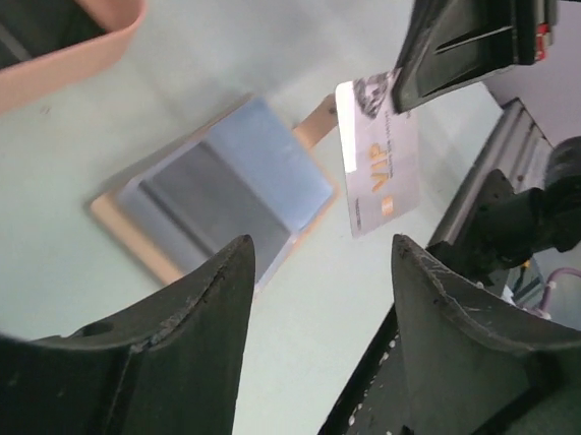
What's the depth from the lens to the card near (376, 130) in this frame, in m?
0.233
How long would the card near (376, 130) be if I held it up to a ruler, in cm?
8.3
